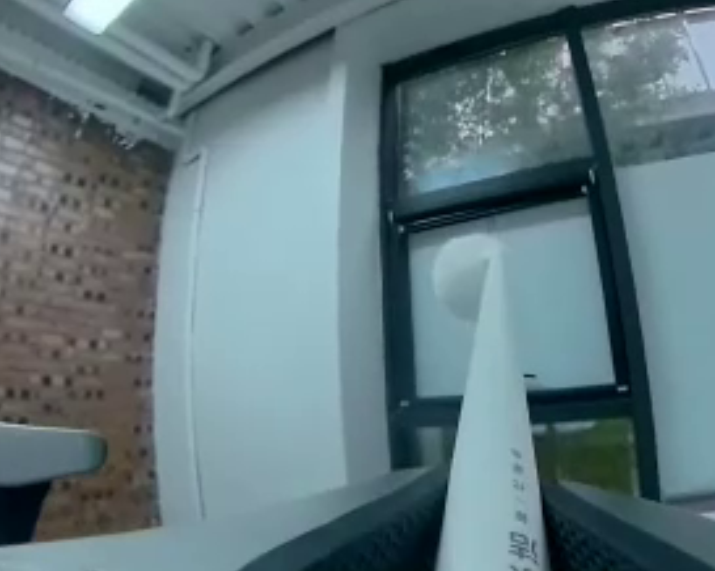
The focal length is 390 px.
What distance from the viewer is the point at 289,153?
6.845ft

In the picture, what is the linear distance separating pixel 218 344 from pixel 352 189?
1.094 m

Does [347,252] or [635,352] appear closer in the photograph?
[635,352]

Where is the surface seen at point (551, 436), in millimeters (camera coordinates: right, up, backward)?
(733, -620, -1393)

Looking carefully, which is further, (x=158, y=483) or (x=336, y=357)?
(x=158, y=483)

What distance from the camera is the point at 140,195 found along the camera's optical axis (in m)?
2.735

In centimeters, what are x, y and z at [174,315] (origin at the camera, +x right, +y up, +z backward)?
(-115.1, -19.0, -255.0)

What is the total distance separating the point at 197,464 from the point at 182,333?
0.750 metres

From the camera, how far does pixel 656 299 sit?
122.7cm

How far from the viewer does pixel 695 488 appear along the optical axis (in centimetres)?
103.1

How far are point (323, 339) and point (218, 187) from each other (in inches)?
52.23

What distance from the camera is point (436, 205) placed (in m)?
1.781

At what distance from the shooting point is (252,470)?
1.901 metres

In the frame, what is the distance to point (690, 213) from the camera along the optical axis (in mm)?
1181

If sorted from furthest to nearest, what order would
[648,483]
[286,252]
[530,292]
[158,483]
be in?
[158,483] > [286,252] > [530,292] > [648,483]

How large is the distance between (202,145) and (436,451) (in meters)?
2.412

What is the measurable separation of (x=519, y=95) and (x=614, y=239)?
89.6 cm

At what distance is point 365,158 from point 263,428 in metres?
1.364

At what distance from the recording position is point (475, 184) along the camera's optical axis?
1.685m

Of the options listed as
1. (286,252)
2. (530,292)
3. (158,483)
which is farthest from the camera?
(158,483)

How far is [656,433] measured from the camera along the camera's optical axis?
1152 mm

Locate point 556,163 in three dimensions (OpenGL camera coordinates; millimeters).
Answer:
(837, 537, -1512)

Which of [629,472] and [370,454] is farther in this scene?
[370,454]
